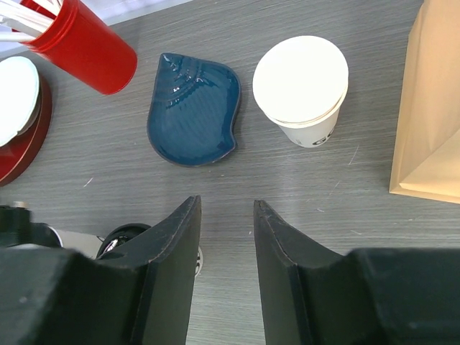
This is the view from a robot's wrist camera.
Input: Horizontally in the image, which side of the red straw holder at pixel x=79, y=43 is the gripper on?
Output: right
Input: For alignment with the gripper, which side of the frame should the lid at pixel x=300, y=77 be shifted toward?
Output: left
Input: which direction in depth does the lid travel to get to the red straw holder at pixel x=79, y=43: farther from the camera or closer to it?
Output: farther
